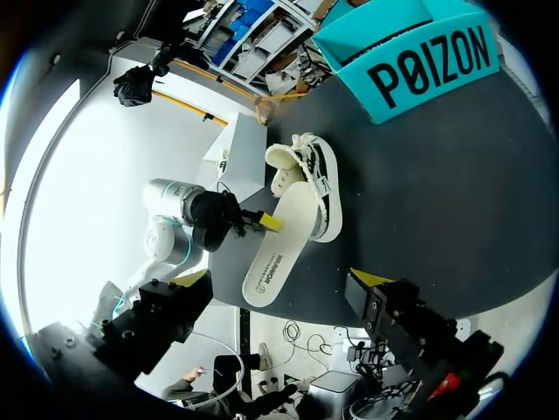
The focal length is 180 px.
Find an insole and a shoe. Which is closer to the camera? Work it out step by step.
Insole: pixel (280, 249), depth ≈ 29.6 cm
Shoe: pixel (263, 349), depth ≈ 135.2 cm
Comparison: 29.6 < 135.2
Closer: insole
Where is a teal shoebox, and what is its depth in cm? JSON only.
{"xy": [387, 73], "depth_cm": 20.5}
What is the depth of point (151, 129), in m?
1.436
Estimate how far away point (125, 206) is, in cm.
116.7
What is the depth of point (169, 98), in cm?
109.7
